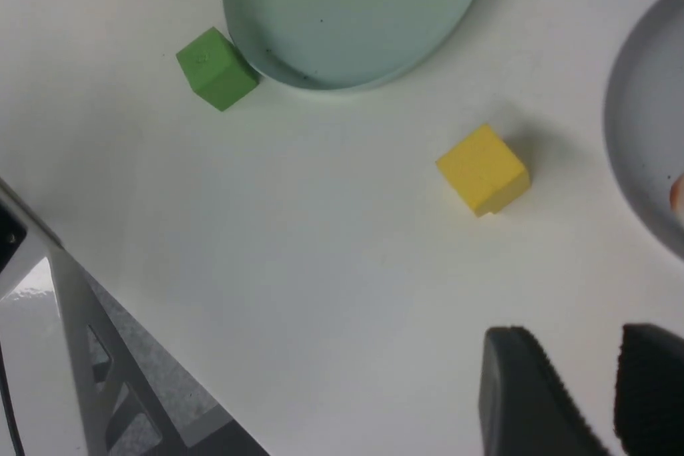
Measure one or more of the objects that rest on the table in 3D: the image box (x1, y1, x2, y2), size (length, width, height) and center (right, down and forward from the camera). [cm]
yellow cube: [436, 125, 531, 217]; [3.7, 3.5, 3.5]; [8.0, -2.7, 33.5] cm
green cube: [176, 27, 258, 111]; [3.8, 3.8, 3.5]; [-8.2, -10.7, 41.6] cm

